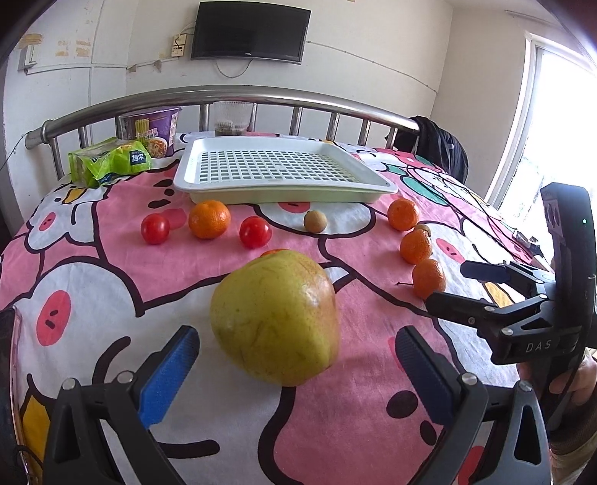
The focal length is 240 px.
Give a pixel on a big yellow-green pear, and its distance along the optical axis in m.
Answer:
[274, 317], 0.095 m

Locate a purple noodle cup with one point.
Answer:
(151, 130)

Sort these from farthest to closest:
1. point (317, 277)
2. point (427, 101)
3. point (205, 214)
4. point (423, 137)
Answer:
1. point (427, 101)
2. point (423, 137)
3. point (205, 214)
4. point (317, 277)

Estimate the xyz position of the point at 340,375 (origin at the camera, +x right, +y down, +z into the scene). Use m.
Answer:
(0.027, 0.084, 0.131)

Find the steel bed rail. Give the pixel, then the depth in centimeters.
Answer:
(231, 96), 56.0 centimeters

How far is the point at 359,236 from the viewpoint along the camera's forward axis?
0.27 m

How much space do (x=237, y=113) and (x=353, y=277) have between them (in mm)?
405

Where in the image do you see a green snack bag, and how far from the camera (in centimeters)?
(109,160), 26.2 centimeters

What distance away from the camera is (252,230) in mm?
207

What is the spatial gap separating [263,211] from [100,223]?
0.674ft

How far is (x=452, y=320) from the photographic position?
12.4 cm

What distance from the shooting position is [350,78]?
1.48 metres

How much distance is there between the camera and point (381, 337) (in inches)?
6.31

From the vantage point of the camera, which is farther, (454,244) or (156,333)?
(454,244)

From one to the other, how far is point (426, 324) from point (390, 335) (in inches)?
1.70

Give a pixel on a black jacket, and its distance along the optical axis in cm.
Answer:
(442, 149), 79.1 cm

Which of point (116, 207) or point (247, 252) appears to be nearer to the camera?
point (247, 252)

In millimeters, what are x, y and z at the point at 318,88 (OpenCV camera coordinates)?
(147, -1159, 1489)

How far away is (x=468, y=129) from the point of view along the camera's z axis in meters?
1.49

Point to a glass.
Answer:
[232, 118]

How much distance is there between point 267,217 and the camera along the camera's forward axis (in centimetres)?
26.7

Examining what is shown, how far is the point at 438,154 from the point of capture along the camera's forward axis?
0.79 metres

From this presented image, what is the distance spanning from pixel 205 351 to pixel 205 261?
8.5 cm
